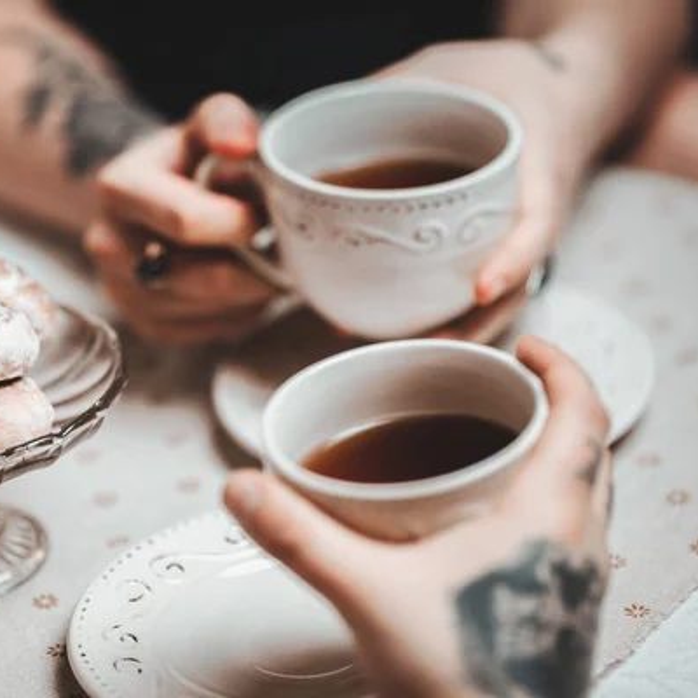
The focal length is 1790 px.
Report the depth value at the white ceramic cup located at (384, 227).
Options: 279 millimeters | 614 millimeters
614 millimeters

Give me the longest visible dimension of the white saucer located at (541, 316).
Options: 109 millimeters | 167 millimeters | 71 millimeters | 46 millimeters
167 millimeters

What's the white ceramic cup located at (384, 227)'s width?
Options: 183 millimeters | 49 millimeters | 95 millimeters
95 millimeters

